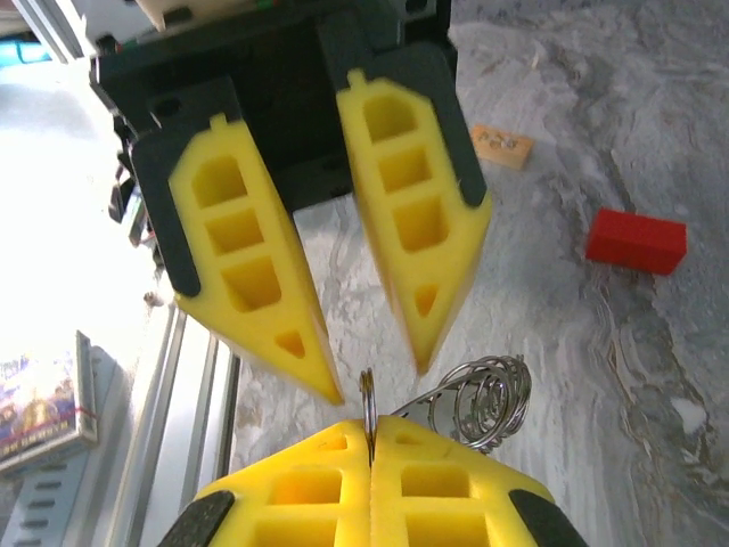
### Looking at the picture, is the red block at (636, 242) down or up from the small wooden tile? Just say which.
down

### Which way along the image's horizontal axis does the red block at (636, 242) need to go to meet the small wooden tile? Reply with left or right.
left

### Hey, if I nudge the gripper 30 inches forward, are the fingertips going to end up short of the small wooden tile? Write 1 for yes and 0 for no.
0

